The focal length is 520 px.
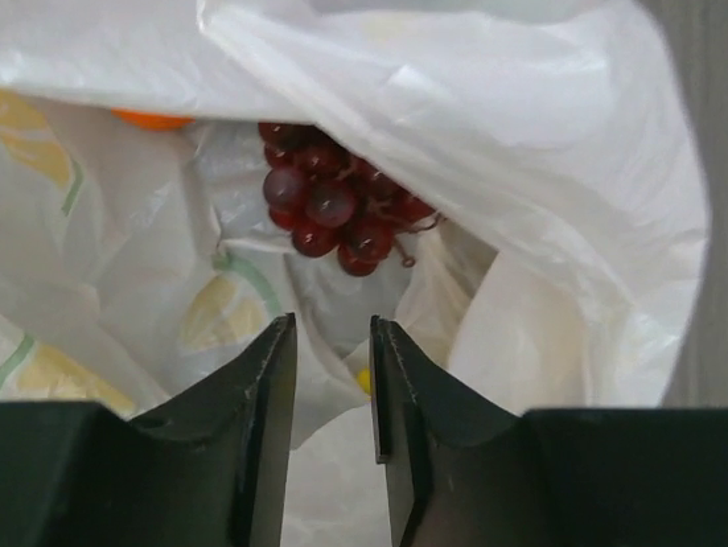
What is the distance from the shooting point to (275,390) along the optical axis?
10.1cm

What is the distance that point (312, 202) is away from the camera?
0.216 meters

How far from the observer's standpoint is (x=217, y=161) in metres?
0.252

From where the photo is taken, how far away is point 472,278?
0.866 ft

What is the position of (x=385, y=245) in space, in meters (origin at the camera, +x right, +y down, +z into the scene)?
(0.009, -0.013, 0.229)

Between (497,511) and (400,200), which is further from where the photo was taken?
(400,200)

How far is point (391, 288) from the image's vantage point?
267mm

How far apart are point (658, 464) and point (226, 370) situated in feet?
0.271

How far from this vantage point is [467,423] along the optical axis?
7.6 cm

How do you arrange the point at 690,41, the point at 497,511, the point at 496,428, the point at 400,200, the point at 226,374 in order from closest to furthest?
the point at 497,511 → the point at 496,428 → the point at 226,374 → the point at 400,200 → the point at 690,41

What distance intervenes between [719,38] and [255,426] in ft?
1.120

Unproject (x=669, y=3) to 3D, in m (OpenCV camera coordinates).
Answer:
(0.170, -0.150, 0.290)

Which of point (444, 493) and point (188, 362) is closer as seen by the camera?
point (444, 493)

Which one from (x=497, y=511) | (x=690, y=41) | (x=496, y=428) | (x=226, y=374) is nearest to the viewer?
(x=497, y=511)

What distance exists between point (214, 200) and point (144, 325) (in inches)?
2.75

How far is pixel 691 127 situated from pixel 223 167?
257mm

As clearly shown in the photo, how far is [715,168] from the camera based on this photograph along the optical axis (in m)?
0.294

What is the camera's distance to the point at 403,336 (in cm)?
12.8

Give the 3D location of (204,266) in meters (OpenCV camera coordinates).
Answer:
(-0.078, -0.004, 0.250)

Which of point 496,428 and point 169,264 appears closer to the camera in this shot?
point 496,428

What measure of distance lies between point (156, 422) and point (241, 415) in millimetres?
12

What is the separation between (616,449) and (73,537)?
35 millimetres

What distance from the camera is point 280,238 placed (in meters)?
0.256
